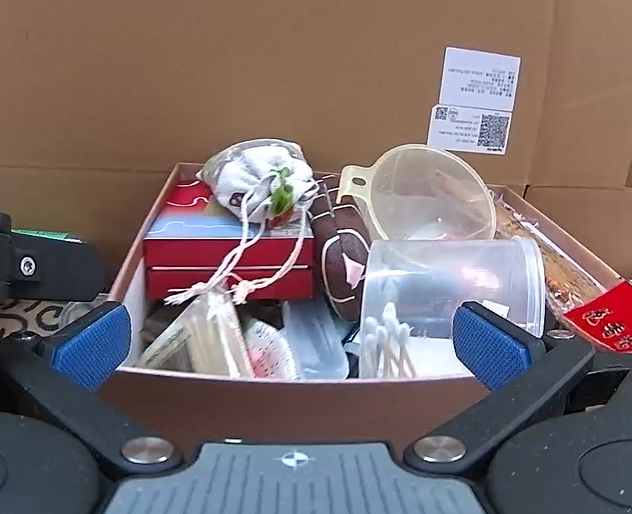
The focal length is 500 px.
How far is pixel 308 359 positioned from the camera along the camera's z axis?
0.266 meters

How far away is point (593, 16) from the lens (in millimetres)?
380

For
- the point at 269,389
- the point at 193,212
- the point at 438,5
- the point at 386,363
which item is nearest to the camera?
the point at 269,389

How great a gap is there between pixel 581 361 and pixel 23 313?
1.378ft

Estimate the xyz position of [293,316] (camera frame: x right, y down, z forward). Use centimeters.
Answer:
(-1.3, 3.6, 29.6)

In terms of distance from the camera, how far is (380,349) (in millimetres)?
221

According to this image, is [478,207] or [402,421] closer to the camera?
[402,421]

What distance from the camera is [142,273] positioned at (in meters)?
0.273

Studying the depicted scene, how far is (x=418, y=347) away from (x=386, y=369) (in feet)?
0.057

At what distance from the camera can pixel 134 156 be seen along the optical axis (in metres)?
0.397

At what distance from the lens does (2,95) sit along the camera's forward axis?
35.7 centimetres

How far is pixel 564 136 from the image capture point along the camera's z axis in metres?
0.435

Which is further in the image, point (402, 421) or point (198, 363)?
point (198, 363)

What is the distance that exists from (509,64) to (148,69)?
12.26 inches

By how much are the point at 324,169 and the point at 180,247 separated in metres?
0.176

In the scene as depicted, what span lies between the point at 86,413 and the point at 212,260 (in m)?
0.230

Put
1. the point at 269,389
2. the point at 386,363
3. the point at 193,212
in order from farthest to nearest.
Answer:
the point at 193,212 → the point at 386,363 → the point at 269,389

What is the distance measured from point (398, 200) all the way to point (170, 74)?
8.30 inches

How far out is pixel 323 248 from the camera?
28.4cm

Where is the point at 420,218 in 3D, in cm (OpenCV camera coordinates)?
(6.6, -2.4, 30.8)

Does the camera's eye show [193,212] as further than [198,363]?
Yes

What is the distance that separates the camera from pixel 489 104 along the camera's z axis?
0.410 m

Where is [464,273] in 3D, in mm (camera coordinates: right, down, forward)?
(68, 9, 223)
